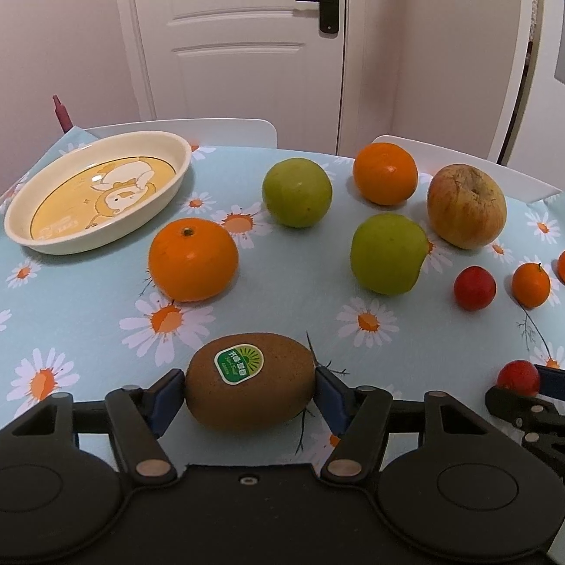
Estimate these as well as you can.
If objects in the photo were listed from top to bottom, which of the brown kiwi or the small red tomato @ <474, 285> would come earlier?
The small red tomato

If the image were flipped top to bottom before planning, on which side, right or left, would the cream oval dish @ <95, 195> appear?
Left

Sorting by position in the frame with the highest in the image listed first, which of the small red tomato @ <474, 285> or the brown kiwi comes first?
The small red tomato

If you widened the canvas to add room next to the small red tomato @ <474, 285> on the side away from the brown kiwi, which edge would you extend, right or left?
Right

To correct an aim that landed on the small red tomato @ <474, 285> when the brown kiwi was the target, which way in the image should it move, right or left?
Left

